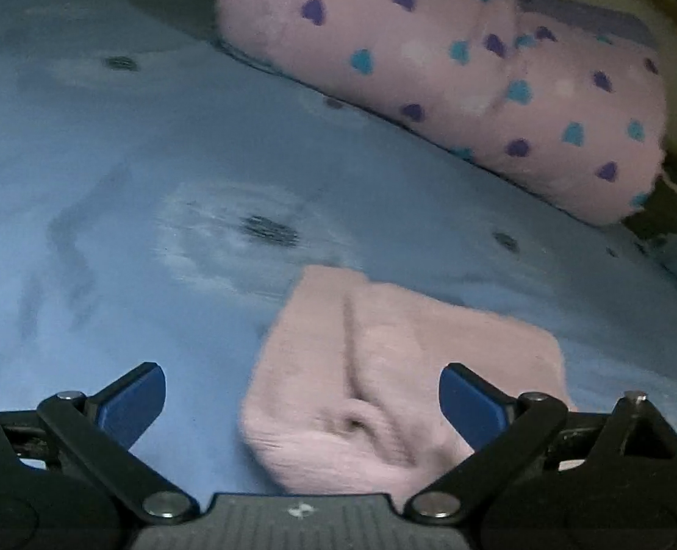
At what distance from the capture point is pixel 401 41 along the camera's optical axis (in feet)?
2.043

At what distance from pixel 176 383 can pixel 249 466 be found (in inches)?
2.46

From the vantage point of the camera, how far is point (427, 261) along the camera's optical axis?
0.452m

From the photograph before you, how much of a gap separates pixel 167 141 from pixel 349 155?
0.792 feet

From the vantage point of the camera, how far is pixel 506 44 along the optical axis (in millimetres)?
633

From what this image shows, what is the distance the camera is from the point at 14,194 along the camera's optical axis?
0.919 feet

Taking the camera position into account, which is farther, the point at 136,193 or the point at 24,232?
the point at 136,193

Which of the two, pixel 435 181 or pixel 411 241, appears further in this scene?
pixel 435 181

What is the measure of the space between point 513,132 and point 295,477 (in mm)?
664

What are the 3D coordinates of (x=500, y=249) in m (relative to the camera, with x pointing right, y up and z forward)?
(0.209, 0.032, 0.560)

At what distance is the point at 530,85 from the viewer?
0.640 meters

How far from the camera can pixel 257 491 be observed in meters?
0.209

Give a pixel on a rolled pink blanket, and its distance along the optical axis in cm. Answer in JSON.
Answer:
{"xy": [457, 50], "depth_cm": 62.7}

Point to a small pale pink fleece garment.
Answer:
(382, 367)

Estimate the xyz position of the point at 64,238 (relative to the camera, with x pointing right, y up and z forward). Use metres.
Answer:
(-0.189, 0.025, 0.275)

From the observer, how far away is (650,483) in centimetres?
5.7

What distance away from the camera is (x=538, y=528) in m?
0.053

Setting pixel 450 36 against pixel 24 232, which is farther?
pixel 450 36

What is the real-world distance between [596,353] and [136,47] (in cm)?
76.7
